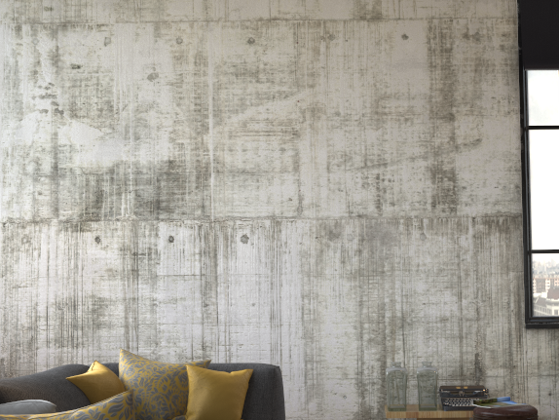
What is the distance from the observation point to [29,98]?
24.3 ft

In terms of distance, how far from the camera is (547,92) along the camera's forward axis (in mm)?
7109

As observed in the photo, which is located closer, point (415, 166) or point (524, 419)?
point (524, 419)

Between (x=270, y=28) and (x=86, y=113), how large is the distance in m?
1.67

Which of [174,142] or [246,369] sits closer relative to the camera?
[246,369]

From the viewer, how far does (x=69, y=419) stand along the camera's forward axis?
7.70 feet

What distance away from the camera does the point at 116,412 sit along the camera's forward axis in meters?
2.32

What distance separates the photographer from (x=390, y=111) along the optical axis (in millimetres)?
7107

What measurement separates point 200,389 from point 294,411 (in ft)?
8.87

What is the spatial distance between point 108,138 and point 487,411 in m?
3.82

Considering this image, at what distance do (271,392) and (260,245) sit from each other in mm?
2650

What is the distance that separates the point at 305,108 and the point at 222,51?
84 centimetres

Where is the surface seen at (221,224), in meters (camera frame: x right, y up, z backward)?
(-0.47, -0.12, -7.14)

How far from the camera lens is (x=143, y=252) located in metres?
7.17

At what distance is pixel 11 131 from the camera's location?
24.2 ft

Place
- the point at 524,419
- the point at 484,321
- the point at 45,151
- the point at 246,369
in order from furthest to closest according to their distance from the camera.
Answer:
1. the point at 45,151
2. the point at 484,321
3. the point at 524,419
4. the point at 246,369

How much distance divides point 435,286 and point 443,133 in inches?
49.3

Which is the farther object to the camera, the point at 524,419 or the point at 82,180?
the point at 82,180

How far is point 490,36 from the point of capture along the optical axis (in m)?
7.10

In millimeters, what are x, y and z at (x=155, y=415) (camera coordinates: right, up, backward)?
(-615, -1023, -4326)

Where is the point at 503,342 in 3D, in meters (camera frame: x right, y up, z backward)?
(1.80, -1.07, -6.82)

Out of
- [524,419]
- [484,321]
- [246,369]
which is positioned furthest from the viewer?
[484,321]

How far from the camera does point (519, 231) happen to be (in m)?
6.90
